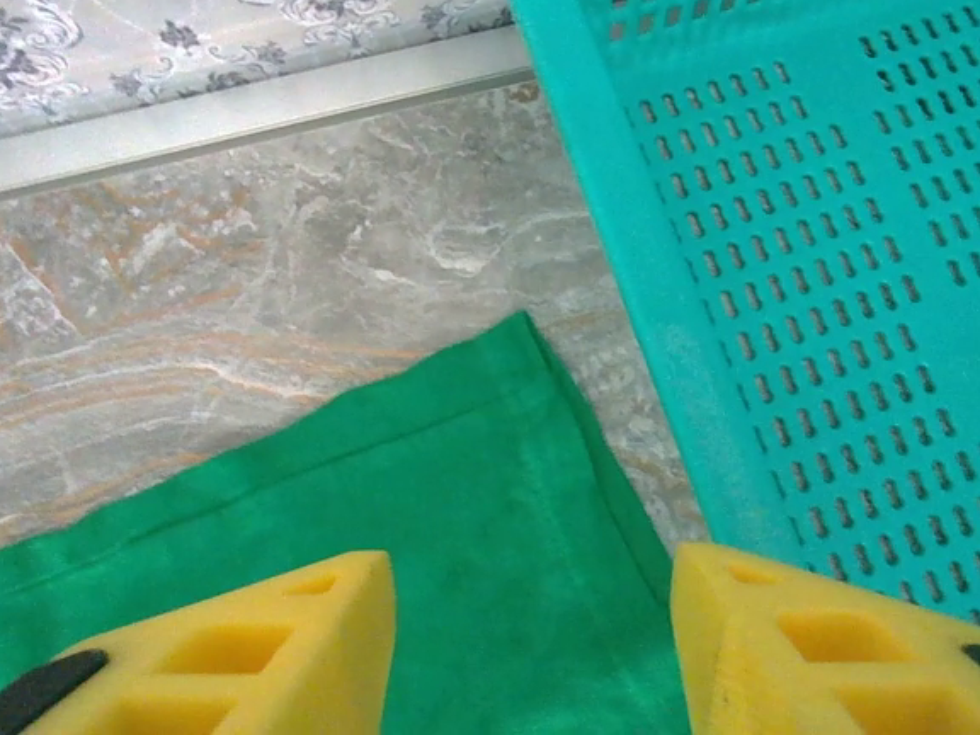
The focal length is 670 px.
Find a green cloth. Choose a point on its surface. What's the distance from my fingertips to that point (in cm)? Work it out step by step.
Where the fingertips would meet: at (533, 579), depth ≈ 9.3 cm
Green cloth: at (468, 463), depth ≈ 21.3 cm
Forward = object depth - fingertip depth = 21.3 - 9.3 = 12.0 cm
Right of the fingertips ≈ -1.9 cm
Down from the fingertips ≈ 0.8 cm
Total distance = √(forward² + right² + down²) = √(12.0² + (-1.9)² + 0.8²) = 12.2 cm
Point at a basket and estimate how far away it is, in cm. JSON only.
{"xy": [814, 109], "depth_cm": 24.3}
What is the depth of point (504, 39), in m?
0.25
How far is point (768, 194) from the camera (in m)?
0.23
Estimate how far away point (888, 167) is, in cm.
24.0
